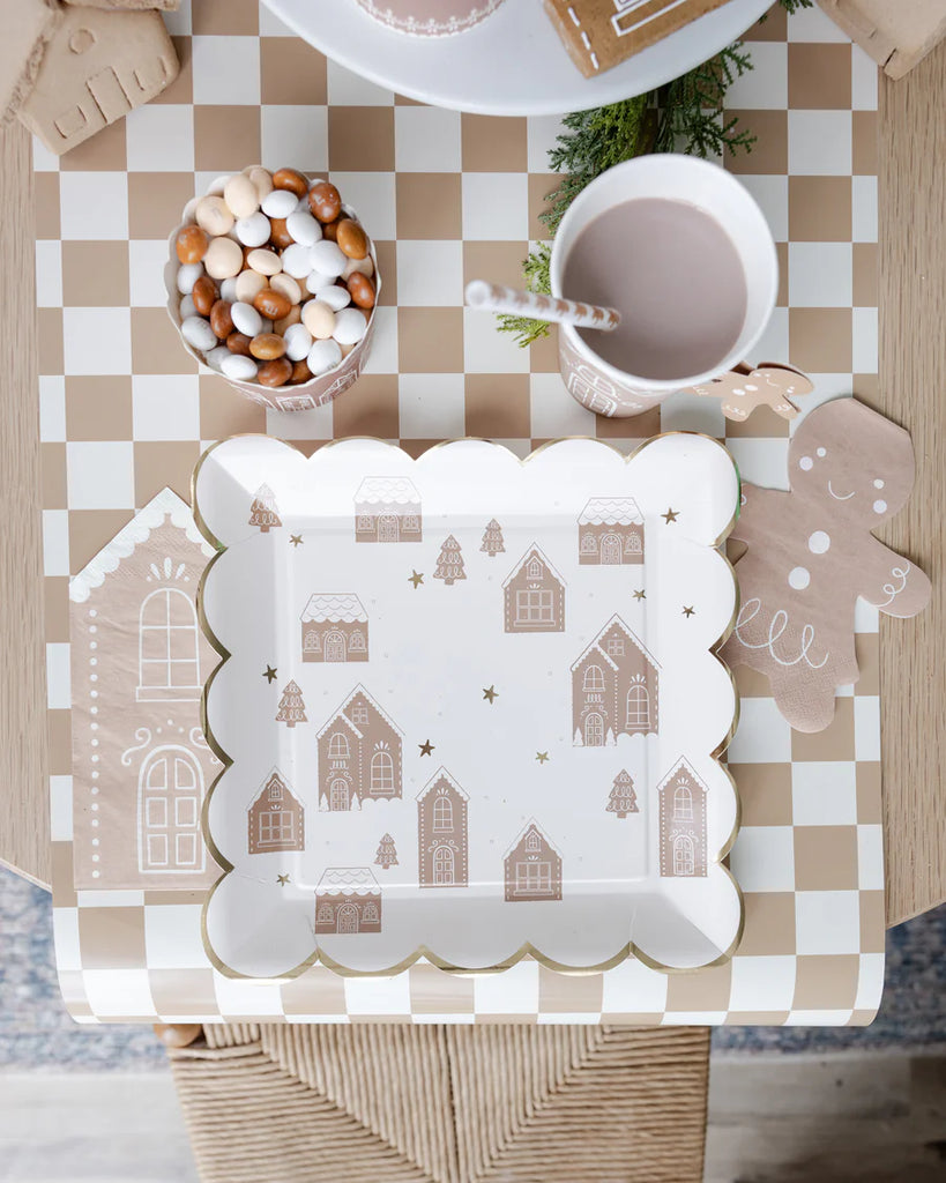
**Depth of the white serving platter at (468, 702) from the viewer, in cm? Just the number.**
58.8

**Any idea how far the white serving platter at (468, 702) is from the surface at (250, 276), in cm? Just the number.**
19.6

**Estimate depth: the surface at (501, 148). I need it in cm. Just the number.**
58.0

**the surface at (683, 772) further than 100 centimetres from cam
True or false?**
false

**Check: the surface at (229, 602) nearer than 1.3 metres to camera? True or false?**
true

